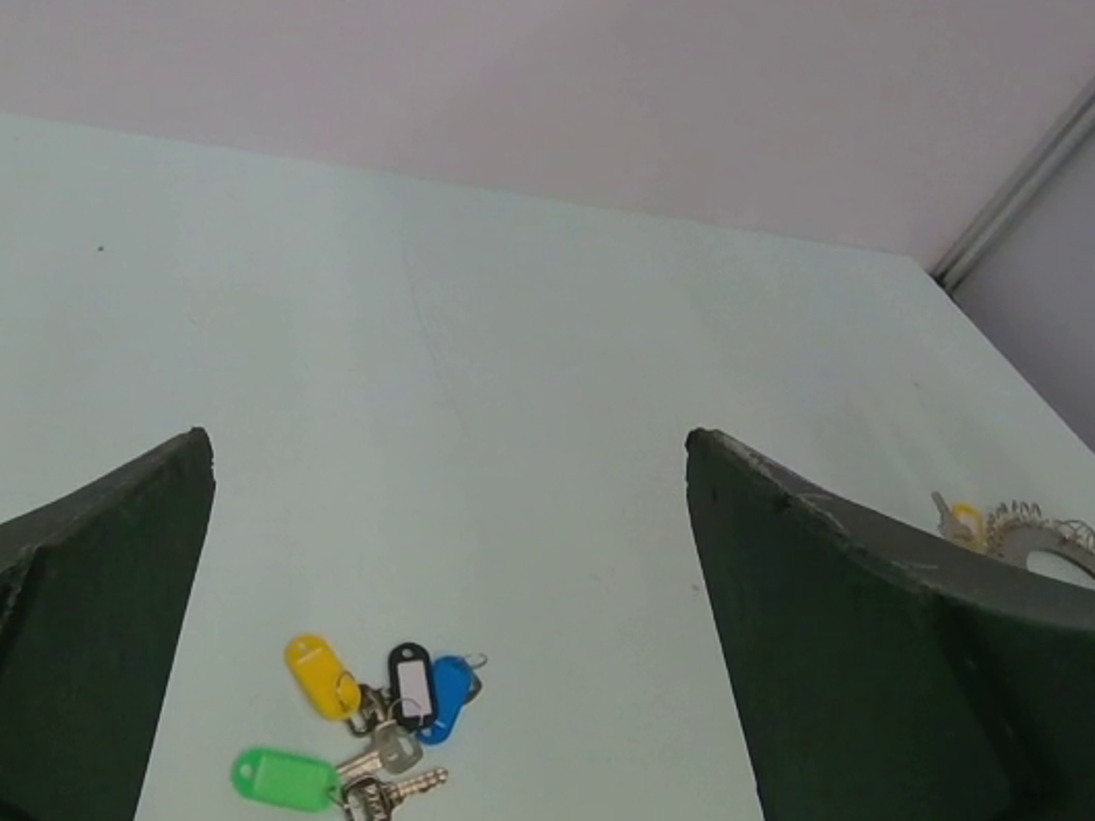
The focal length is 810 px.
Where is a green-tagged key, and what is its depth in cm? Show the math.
Pixel: (274, 776)
Opposite edges: (232, 769), (336, 789)
Size in the image = √((336 - 232)² + (789 - 769)²) = 106 px
True size ≈ 4.8 cm
Depth = focal length × true size / size in the image = 810 × 4.8 / 106 = 36.7 cm
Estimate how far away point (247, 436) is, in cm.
49.8
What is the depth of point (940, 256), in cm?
98.8
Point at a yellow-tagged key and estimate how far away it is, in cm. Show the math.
Pixel: (320, 672)
Opposite edges: (295, 641), (351, 713)
Size in the image = √((351 - 295)² + (713 - 641)²) = 91 px
True size ≈ 4.5 cm
Depth = focal length × true size / size in the image = 810 × 4.5 / 91 = 40.1 cm
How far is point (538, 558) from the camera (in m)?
0.499
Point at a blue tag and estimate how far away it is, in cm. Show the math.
Pixel: (455, 676)
Opposite edges: (440, 743), (457, 655)
Size in the image = √((457 - 440)² + (743 - 655)²) = 90 px
True size ≈ 4.4 cm
Depth = focal length × true size / size in the image = 810 × 4.4 / 90 = 39.6 cm
